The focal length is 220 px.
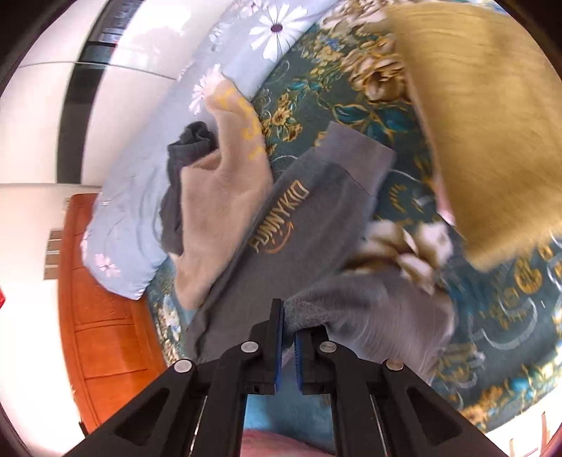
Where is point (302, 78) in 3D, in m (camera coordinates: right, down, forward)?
(0.038, -0.328, 0.343)

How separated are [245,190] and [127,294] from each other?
1.074 metres

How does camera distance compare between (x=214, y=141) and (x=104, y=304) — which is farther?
(x=104, y=304)

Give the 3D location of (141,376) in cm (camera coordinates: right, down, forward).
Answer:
(-72.9, 68.8, 77.1)

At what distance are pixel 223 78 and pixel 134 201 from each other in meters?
0.665

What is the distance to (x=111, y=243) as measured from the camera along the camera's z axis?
0.801m

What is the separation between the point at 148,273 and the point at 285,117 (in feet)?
3.118

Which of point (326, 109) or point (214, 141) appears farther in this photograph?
point (214, 141)

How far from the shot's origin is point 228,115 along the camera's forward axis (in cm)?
42.0

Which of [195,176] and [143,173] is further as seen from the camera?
[143,173]

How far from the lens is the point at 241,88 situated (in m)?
0.434

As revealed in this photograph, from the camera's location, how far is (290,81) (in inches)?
14.41

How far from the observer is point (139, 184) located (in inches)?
31.93

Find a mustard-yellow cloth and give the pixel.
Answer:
(492, 123)

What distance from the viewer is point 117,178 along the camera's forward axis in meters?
0.907

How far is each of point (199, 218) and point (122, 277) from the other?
864 mm

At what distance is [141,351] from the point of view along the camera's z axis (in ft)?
2.826

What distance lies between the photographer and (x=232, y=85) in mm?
434

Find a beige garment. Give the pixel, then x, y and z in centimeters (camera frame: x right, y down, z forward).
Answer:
[218,196], at (-12.8, -9.0, 40.8)
